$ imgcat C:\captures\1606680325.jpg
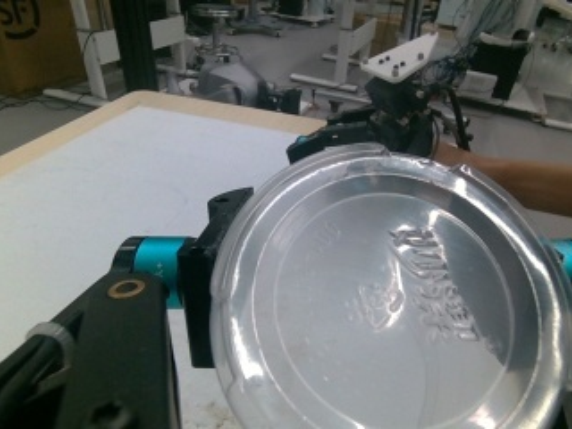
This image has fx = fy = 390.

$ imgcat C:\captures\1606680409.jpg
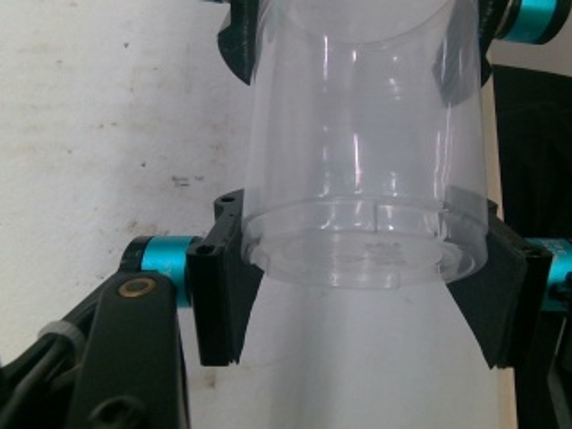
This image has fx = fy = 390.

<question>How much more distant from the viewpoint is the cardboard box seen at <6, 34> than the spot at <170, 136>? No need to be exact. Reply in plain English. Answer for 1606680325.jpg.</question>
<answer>The range offset of the cardboard box seen at <6, 34> beyond the spot at <170, 136> is 5 feet.</answer>
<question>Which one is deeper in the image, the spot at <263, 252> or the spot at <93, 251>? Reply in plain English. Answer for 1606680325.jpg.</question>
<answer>Between the spot at <93, 251> and the spot at <263, 252>, the greater distance from the camera belongs to the spot at <93, 251>.</answer>
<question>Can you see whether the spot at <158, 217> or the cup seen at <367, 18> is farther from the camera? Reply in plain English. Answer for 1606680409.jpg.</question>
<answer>Comparing the spot at <158, 217> with the cup seen at <367, 18>, the object at greater depth is the spot at <158, 217>.</answer>
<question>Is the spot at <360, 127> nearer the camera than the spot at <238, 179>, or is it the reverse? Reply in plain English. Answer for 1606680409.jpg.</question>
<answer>Of the spot at <360, 127> and the spot at <238, 179>, the camera is closer to the spot at <360, 127>.</answer>
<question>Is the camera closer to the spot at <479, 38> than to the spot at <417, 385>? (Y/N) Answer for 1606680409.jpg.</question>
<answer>Y</answer>
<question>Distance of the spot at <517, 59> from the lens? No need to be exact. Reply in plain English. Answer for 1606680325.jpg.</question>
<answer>The spot at <517, 59> lies at roughly 8 feet from the camera.</answer>
